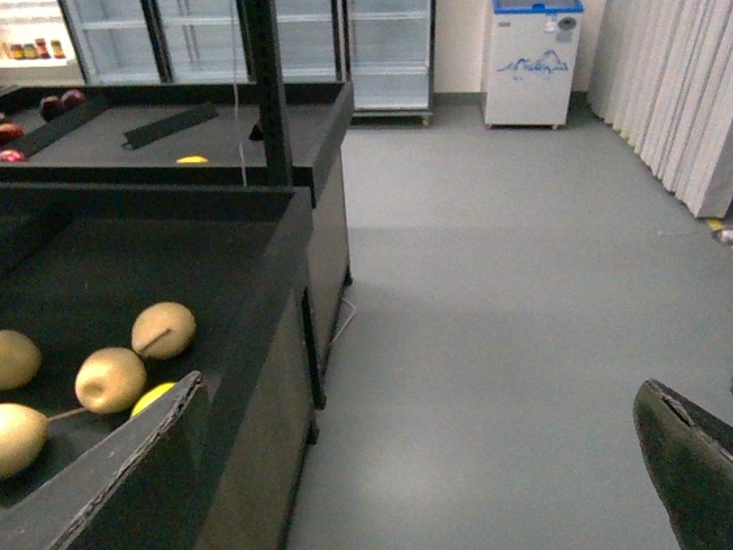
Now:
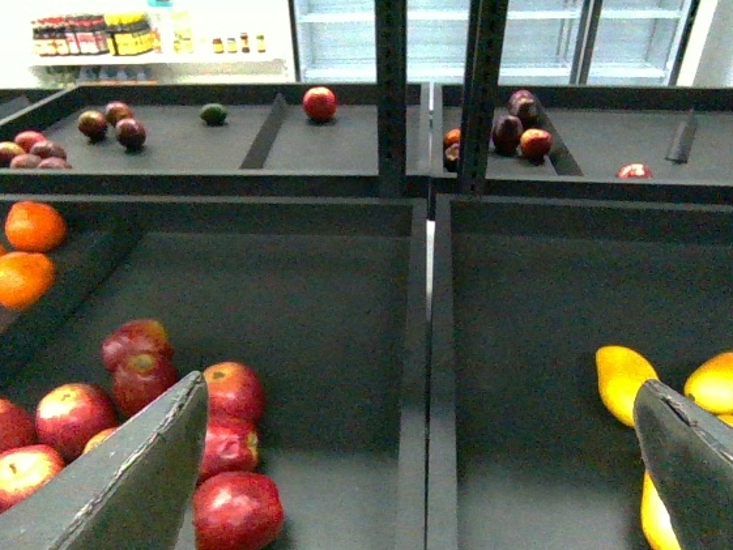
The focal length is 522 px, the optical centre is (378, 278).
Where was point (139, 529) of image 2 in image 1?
on the gripper
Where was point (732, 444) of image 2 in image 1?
on the gripper
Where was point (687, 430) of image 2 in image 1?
on the gripper
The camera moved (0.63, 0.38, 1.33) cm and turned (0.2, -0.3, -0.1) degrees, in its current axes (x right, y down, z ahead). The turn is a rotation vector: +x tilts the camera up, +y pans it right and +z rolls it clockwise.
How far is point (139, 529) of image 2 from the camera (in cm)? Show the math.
Match in image 1: it moves with the camera, so can't triangulate
Depth by eye ≈ 7.6 cm
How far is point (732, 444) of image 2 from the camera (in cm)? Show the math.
Match in image 1: it moves with the camera, so can't triangulate
Depth by eye ≈ 7.9 cm
